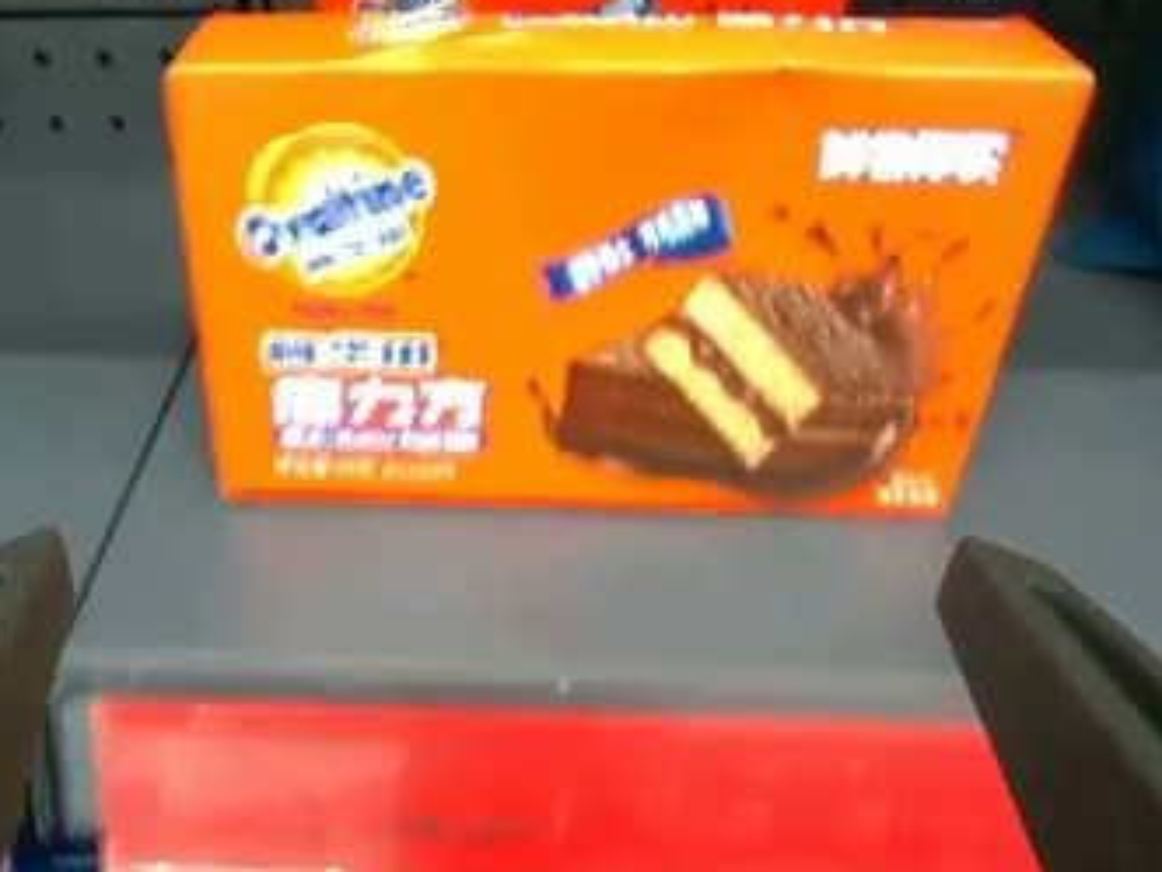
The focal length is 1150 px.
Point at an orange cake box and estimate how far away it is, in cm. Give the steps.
Location: (614, 257)
Edges: (186, 249), (1026, 269)
Size in pixels = √((1026 − 186)² + (269 − 249)²) = 840 px
Physical size ≈ 17.5 cm
Distance = focal length × physical size / size in pixels = 1150 × 17.5 / 840 = 24.0 cm
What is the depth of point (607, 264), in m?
0.240
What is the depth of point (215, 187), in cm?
23.3
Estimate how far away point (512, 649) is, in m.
0.240
